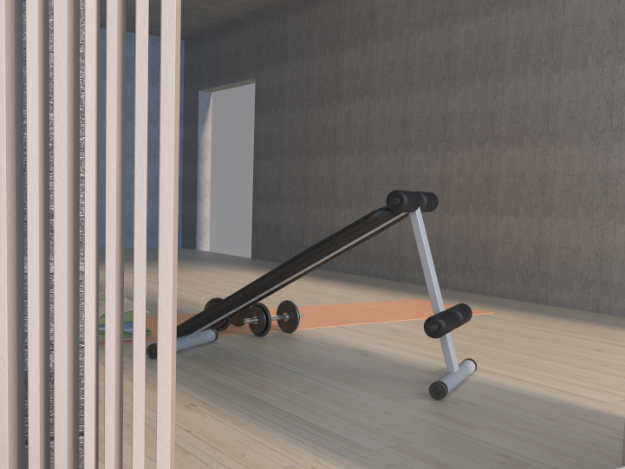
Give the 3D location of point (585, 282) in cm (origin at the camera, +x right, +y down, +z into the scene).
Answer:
(184, 32, 526)

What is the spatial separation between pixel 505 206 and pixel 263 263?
312 cm

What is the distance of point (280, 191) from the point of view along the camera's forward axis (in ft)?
27.5

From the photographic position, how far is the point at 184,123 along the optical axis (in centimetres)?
1036

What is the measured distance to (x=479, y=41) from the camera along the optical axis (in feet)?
19.9

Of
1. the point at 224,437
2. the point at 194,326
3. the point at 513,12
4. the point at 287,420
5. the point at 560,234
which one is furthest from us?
the point at 513,12

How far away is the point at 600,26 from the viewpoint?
17.0 ft

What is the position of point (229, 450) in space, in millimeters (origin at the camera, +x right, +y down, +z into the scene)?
(-233, 605, 2120)

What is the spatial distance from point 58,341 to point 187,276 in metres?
5.93

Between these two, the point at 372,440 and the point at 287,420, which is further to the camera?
the point at 287,420

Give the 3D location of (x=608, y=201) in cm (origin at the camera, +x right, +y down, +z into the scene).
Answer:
(194, -21, 512)

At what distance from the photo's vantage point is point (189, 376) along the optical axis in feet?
9.76

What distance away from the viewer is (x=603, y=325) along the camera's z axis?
4.65 m

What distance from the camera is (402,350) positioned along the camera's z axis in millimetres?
3657

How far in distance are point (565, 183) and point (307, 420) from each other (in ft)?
11.7

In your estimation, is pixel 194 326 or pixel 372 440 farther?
pixel 194 326

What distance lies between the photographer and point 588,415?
262 cm

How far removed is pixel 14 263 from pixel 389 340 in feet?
10.7

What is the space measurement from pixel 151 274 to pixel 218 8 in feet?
11.1

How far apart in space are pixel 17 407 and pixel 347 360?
2672 mm

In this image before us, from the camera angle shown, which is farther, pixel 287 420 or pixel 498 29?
pixel 498 29

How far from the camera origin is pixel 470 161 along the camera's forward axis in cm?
612

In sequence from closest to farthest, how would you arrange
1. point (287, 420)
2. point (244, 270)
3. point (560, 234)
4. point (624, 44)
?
point (287, 420), point (624, 44), point (560, 234), point (244, 270)
